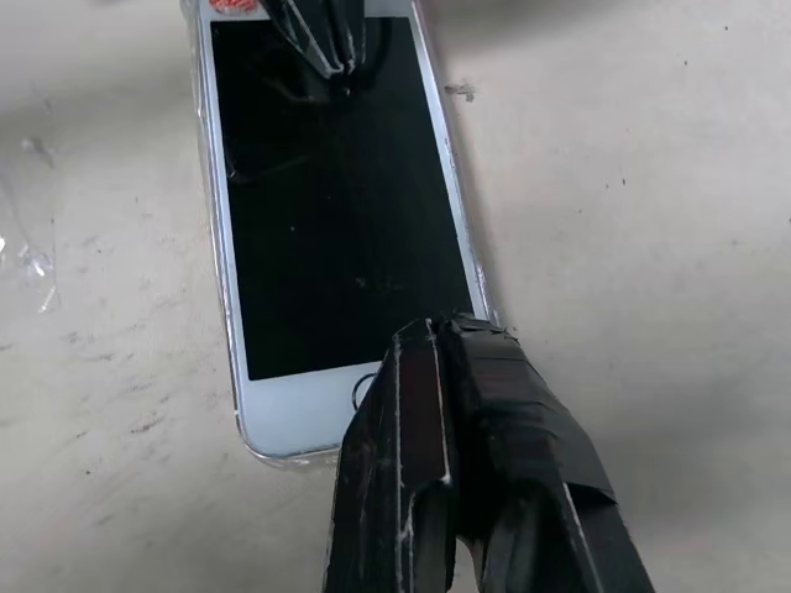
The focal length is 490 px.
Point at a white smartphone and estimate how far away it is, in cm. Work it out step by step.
Position in the image: (341, 240)
Edges: (213, 232), (460, 200)
Span in the image = √((460 - 213)² + (232 - 200)²) = 249 px
Real span ≈ 5.7 cm
Distance = focal length · real span / span in the image = 490 · 5.7 / 249 = 11.2 cm
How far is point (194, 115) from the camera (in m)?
0.116
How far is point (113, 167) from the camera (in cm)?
11.4
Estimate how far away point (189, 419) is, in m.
0.101
